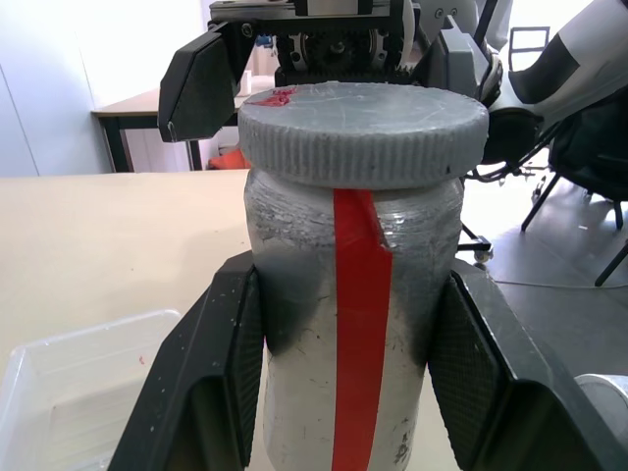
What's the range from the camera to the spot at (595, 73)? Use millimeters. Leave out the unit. 292
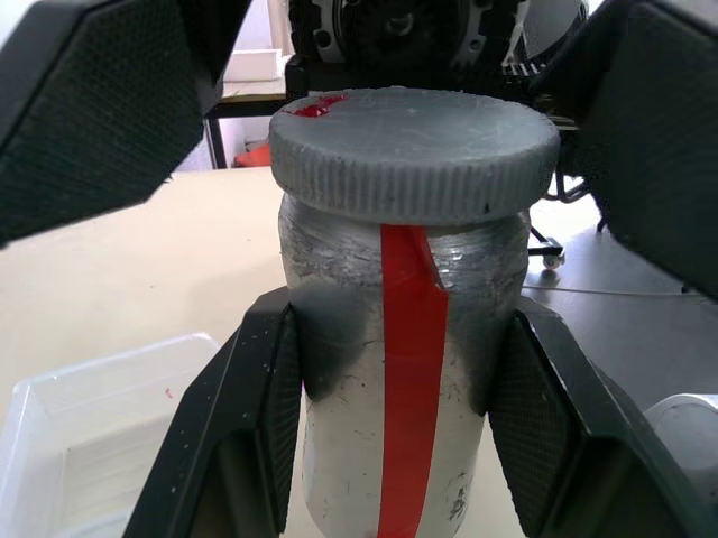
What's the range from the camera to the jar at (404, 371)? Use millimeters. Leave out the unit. 71
